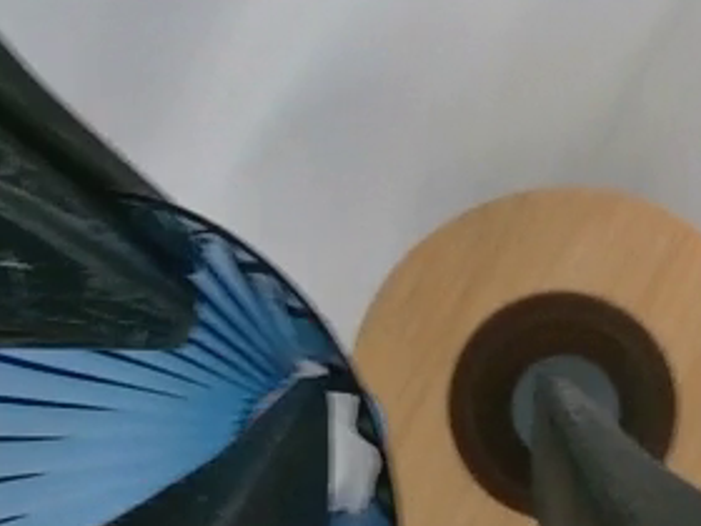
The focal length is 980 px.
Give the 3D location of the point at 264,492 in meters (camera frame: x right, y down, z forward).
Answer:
(-0.008, 0.023, 0.098)

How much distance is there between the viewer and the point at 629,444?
0.363 ft

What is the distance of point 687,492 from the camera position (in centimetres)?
9.5

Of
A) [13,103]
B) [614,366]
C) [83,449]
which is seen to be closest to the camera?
[13,103]

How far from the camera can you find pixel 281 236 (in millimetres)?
436

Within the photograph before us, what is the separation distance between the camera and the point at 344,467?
0.420 ft

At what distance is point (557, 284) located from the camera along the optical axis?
0.263 m

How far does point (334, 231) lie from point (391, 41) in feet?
0.294

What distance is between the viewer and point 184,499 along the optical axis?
97 mm

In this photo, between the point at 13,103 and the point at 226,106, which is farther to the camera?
the point at 226,106

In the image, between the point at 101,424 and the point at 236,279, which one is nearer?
the point at 236,279

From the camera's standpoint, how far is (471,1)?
435mm

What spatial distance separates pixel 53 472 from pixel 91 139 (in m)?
0.060

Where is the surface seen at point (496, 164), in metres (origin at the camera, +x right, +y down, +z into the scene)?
(0.063, -0.042, 0.418)

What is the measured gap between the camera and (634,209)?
0.262 m

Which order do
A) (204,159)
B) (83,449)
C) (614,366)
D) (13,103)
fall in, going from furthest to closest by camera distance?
(204,159) > (614,366) > (83,449) > (13,103)

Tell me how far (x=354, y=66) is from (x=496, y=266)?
7.86 inches

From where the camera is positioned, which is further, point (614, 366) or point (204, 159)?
point (204, 159)

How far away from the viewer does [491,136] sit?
0.421m

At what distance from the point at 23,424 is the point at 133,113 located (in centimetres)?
31.8

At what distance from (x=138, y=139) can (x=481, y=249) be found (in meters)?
0.240

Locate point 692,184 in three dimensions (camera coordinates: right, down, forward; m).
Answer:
(0.141, -0.033, 0.395)

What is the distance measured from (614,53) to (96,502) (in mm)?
318
